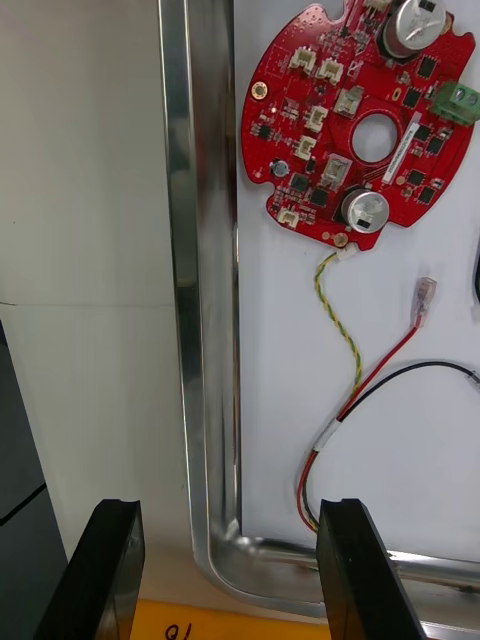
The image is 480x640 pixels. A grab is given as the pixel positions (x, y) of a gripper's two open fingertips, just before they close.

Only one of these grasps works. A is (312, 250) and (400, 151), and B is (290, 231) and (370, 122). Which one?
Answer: A

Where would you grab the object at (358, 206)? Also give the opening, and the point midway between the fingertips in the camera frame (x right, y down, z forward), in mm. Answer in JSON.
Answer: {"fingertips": [[335, 247], [387, 164]], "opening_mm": 38, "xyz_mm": [54, -46, 163]}

